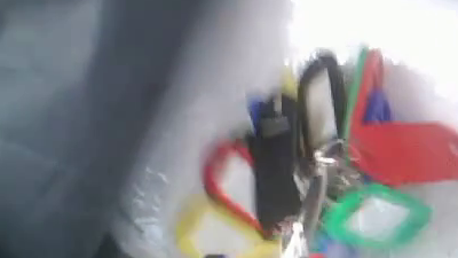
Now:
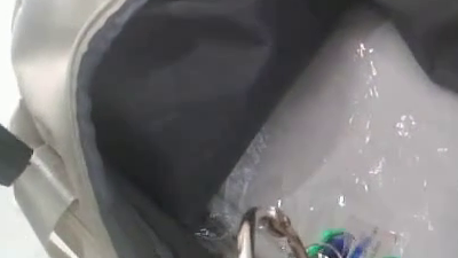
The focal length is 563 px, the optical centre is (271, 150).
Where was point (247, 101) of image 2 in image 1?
[124, 83]
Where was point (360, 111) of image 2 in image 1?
[303, 52]
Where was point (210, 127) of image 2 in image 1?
[69, 140]
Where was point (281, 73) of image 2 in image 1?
[171, 25]
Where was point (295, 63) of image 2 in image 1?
[195, 2]
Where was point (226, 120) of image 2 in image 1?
[97, 121]
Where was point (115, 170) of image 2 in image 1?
out of view
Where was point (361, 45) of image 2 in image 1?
out of view
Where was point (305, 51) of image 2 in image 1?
out of view
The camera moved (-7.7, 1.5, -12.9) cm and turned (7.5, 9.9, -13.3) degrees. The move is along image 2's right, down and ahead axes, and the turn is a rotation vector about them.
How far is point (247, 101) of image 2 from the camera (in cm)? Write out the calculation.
Same point in image 1: (124, 83)
Lens distortion: small
Corrected for the turn = (124, 83) rotated by (-7.5, -9.9, 13.3) degrees = (29, 110)
Shift in x = 29 − 247 = -218 px
Pixels from centre = 29 − 271 = -242 px
Depth = (focal length × move right − pixels from centre × move ahead) ÷ shift = (563 × (-7.7) − (-242) × (-12.9)) ÷ (-218) = (-4335.1 − 3121.8) ÷ (-218) = -7456.9 ÷ (-218) = 34.2 cm
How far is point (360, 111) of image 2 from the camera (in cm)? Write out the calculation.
Same point in image 1: (303, 52)
Lens distortion: small
Corrected for the turn = (303, 52) rotated by (-7.5, -9.9, 13.3) degrees = (219, 125)
Shift in x = 219 − 360 = -141 px
Pixels from centre = 219 − 271 = -52 px
Depth = (focal length × move right − pixels from centre × move ahead) ÷ shift = (563 × (-7.7) − (-52) × (-12.9)) ÷ (-141) = (-4335.1 − 670.8) ÷ (-141) = -5005.9 ÷ (-141) = 35.5 cm
